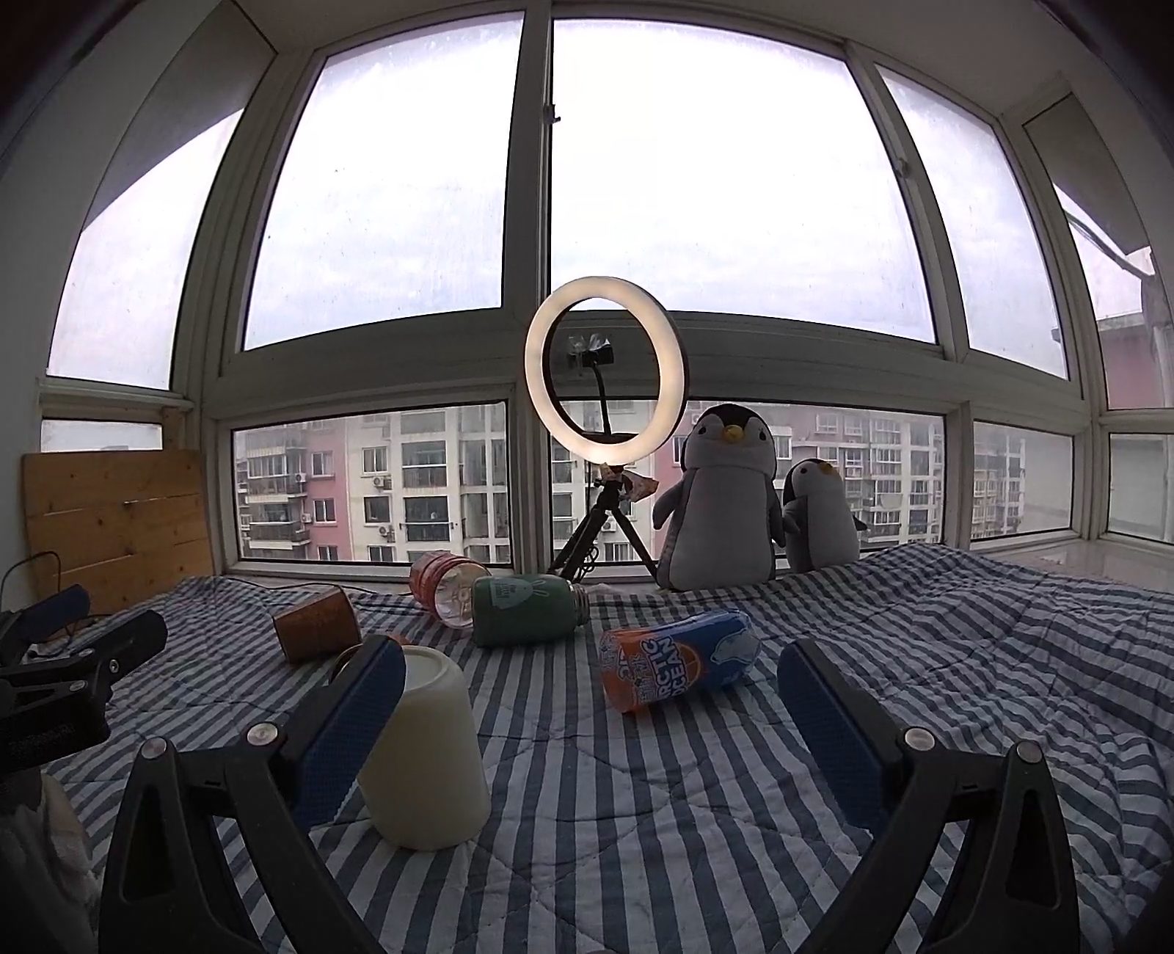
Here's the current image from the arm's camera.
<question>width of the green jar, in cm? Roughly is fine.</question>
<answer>7</answer>
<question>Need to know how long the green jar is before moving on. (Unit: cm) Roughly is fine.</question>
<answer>13</answer>
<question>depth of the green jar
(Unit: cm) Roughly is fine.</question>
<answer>47</answer>
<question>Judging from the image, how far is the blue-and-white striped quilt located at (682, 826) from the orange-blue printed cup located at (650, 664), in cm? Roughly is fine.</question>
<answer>13</answer>
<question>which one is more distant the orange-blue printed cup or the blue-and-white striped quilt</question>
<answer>orange-blue printed cup</answer>
